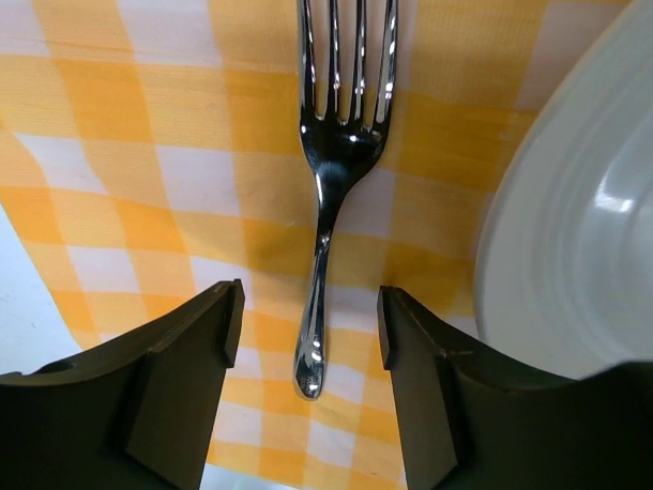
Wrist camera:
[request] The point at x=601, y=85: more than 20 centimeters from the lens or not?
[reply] no
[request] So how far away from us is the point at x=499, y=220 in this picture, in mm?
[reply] 116 millimeters
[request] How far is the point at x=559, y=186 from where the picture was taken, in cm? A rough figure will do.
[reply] 11 centimeters
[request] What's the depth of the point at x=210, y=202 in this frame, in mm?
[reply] 148 millimeters
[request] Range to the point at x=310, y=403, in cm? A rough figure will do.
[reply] 20 centimeters
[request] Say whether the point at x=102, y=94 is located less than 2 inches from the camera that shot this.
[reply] no
